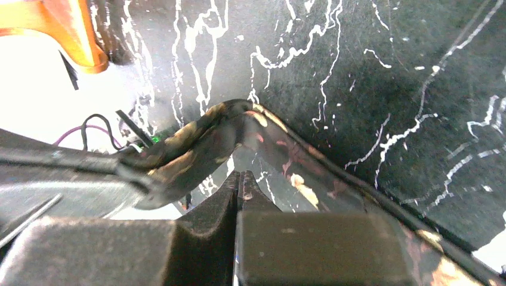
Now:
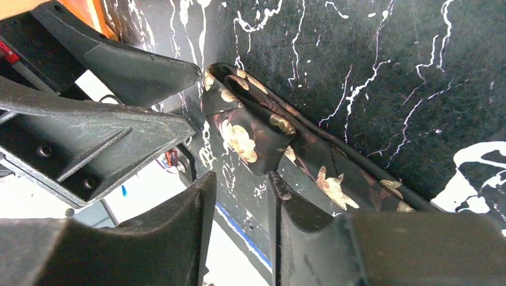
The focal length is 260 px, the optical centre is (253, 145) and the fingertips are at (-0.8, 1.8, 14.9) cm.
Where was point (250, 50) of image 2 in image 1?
[269, 86]
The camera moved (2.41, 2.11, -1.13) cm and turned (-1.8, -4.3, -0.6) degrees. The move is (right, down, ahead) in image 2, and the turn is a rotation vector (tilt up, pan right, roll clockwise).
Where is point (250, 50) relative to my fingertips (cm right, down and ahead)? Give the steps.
Same point in image 1: (269, 86)
Lens distortion: small
Corrected for the turn = (269, 86) rotated by (1.8, 4.3, 0.6) degrees = (290, 77)
Parallax in x = 290 − 250 = 40 px
Pixels from centre = 290 − 253 = 37 px
Depth = (focal length × move right − pixels from centre × move ahead) / parallax = (260 × 2.41 − 37 × (-1.13)) / 40 = (626.6 − (-41.81)) / 40 = 668.41 / 40 = 16.7 cm
Right of the camera = (x − centre x) × depth / focal length = (250 − 253) × 16.7 / 260 = -0.2 cm
Down from the camera = (y − centre y) × depth / focal length = (50 − 145) × 16.7 / 260 = -6.1 cm
Offset = (right, down, depth) − fingertips = (-0.2, -6.1, 16.7) − (-0.8, 1.8, 14.9) = (0.6, -7.9, 1.8) cm
Would the fingertips close on that exact spot? no
